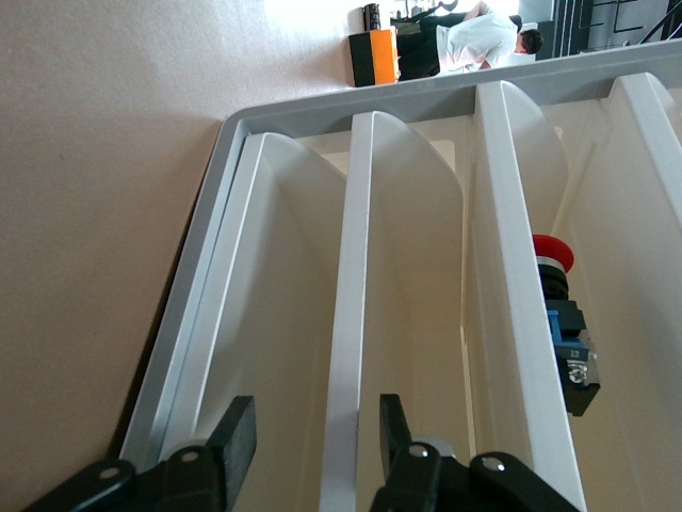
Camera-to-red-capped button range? ~19.2 cm
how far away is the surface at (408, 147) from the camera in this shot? ~22.8 cm
